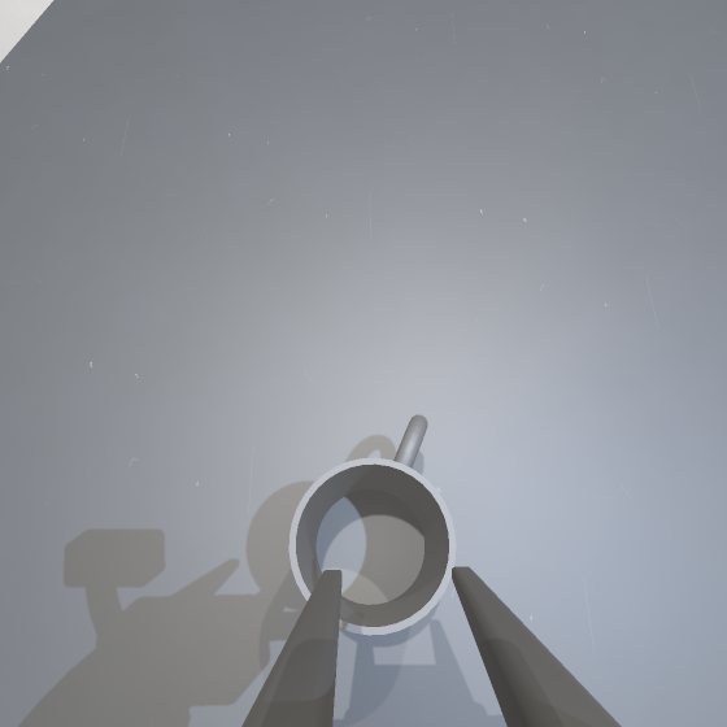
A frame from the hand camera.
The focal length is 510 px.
Question: the mug at column 377, row 539 or point column 344, row 214 nearer to camera
Answer: The mug at column 377, row 539.

Question: Relative to the camera, is point column 647, row 408 farther off than point column 696, row 636? Answer yes or no.
Answer: Yes.

Question: From the camera, how far is point column 178, row 77?
Answer: 461 millimeters.

